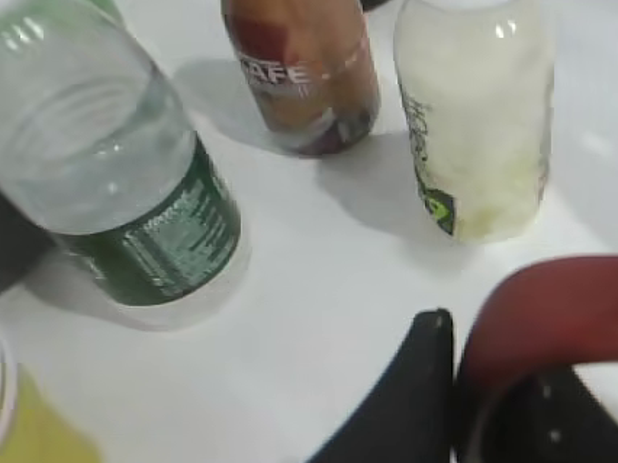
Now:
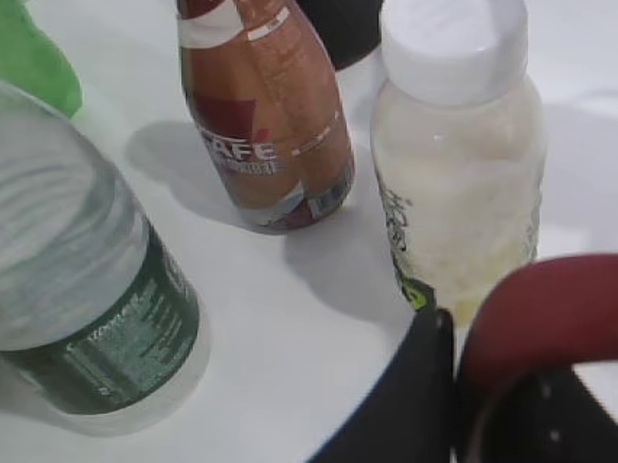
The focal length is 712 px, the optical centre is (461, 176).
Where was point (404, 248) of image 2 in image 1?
[425, 158]
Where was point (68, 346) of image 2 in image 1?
[127, 233]
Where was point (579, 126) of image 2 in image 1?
[596, 61]
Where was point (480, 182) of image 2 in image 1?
[494, 87]
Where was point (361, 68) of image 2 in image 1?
[385, 11]
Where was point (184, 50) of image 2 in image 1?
out of view
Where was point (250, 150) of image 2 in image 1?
[284, 73]
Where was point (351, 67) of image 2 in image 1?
[376, 9]
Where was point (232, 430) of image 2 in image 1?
[271, 326]
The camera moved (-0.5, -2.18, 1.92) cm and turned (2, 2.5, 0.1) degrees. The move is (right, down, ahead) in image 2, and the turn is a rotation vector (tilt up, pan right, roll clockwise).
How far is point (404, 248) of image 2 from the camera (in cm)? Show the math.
Same point in image 1: (425, 158)
Lens distortion: small
With the camera's turn undone = (425, 158) rotated by (-2, -2.5, -0.1) degrees = (394, 183)
Shift in y = 183 - 248 = -65 px
Pixels from centre = 183 - 176 = 7 px
Depth = (focal length × move down - pixels from centre × move ahead) / shift = (712 × (-2.18) - 7 × 1.92) / (-65) = (-1552.16 - 13.44) / (-65) = -1565.6 / (-65) = 24.1 cm
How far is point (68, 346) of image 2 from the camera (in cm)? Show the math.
Same point in image 1: (127, 233)
Lens distortion: small
With the camera's turn undone = (127, 233) rotated by (-2, -2.5, -0.1) degrees = (87, 260)
Shift in y = 260 - 346 = -86 px
Pixels from centre = 260 - 176 = 84 px
Depth = (focal length × move down - pixels from centre × move ahead) / shift = (712 × (-2.18) - 84 × 1.92) / (-86) = (-1552.16 - 161.28) / (-86) = -1713.44 / (-86) = 19.9 cm
